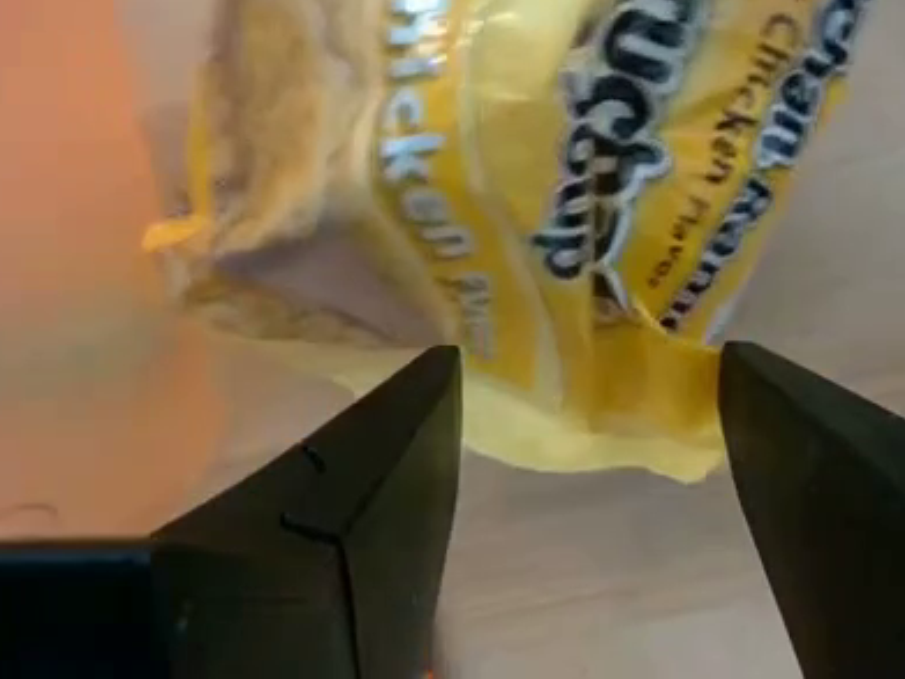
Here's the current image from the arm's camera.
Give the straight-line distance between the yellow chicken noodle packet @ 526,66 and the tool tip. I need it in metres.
About 0.047 metres.
